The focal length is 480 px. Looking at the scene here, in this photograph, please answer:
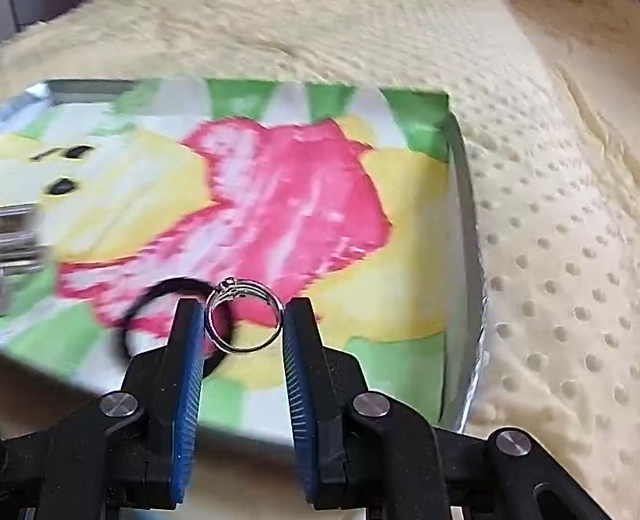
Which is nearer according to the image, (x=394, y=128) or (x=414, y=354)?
(x=414, y=354)

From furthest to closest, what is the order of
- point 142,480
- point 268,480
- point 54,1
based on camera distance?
point 54,1
point 268,480
point 142,480

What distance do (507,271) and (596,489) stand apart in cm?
12.3

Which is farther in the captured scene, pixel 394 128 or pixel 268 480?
pixel 394 128

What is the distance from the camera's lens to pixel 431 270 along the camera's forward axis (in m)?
0.24

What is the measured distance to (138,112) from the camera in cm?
34.4

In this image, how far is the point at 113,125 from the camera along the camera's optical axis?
0.34m

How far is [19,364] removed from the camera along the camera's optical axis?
0.15 metres

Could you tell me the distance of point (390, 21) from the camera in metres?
0.56

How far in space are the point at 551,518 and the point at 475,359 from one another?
10.6 centimetres

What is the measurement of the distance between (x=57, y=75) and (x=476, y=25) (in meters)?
0.53

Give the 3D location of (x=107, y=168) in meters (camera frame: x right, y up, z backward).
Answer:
(-0.145, 0.061, -0.301)

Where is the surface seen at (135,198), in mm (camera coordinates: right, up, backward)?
(-113, 37, -278)

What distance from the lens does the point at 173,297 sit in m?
0.22

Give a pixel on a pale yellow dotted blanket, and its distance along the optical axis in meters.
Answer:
(622,258), 0.255 meters

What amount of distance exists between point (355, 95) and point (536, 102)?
0.694 feet

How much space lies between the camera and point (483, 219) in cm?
26.6

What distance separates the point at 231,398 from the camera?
0.18 meters
